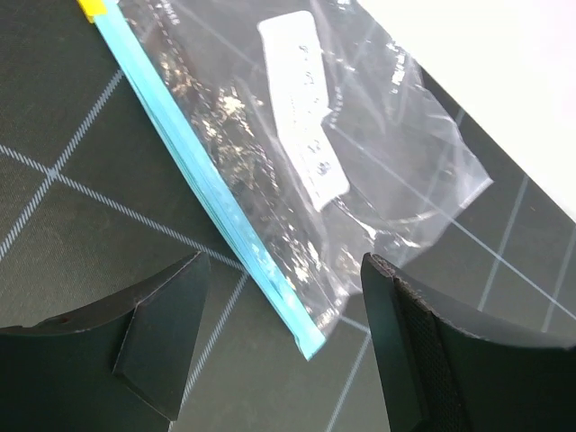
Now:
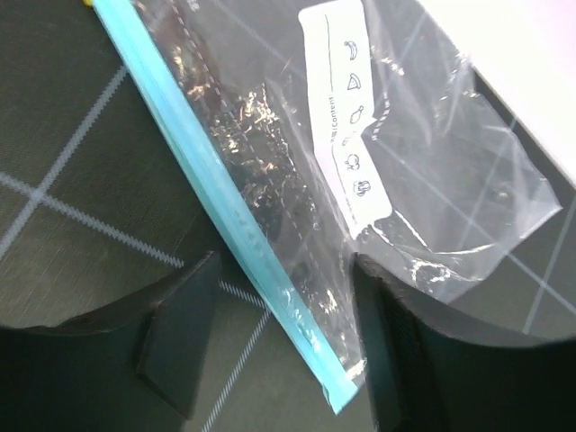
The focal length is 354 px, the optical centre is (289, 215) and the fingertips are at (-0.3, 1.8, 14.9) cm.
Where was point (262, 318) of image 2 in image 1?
[241, 279]
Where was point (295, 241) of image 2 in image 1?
[266, 212]
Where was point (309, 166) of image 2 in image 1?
[275, 150]
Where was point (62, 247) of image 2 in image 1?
[73, 217]
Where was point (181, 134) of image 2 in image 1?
[168, 125]
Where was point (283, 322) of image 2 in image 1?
[260, 284]
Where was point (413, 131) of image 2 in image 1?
[368, 122]
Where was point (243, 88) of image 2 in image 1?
[217, 85]
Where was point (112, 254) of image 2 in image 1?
[113, 222]
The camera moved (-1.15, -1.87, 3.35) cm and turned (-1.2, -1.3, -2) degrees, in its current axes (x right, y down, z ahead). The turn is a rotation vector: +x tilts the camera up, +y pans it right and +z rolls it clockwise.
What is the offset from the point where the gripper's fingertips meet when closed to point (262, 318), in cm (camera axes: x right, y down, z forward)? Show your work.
In image 1: (241, 279)
Lens distortion: small
With the camera's turn undone = (241, 279) rotated by (1.2, 1.3, 2) degrees = (247, 270)
Parallax in y = 270 - 318 = -48 px
Pixels from centre = 270 - 215 = 55 px
Depth = (focal length * move down - pixels from centre * move ahead) / parallax = (354 * (-1.87) - 55 * 3.35) / (-48) = (-661.98 - 184.25) / (-48) = -846.23 / (-48) = 17.6 cm
Right of the camera = (x - centre x) * depth / focal length = (262 - 289) * 17.6 / 354 = -1.3 cm
Down from the camera = (y - centre y) * depth / focal length = (318 - 215) * 17.6 / 354 = 5.1 cm
Offset = (right, down, depth) - fingertips = (-1.3, 5.1, 17.6) - (-0.3, 1.8, 14.9) = (-1.0, 3.3, 2.7) cm
Between the fingers? no
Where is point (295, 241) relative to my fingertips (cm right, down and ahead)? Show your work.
In image 1: (266, 212)
Lens distortion: small
With the camera's turn undone = (266, 212) rotated by (1.2, 1.3, 2) degrees = (274, 204)
Parallax in y = 204 - 241 = -37 px
Pixels from centre = 204 - 215 = -11 px
Depth = (focal length * move down - pixels from centre * move ahead) / parallax = (354 * (-1.87) - (-11) * 3.35) / (-37) = (-661.98 - (-36.85)) / (-37) = -625.13 / (-37) = 16.9 cm
Right of the camera = (x - centre x) * depth / focal length = (295 - 289) * 16.9 / 354 = 0.3 cm
Down from the camera = (y - centre y) * depth / focal length = (241 - 215) * 16.9 / 354 = 1.2 cm
Offset = (right, down, depth) - fingertips = (0.3, 1.2, 16.9) - (-0.3, 1.8, 14.9) = (0.6, -0.6, 2.0) cm
Between the fingers? no
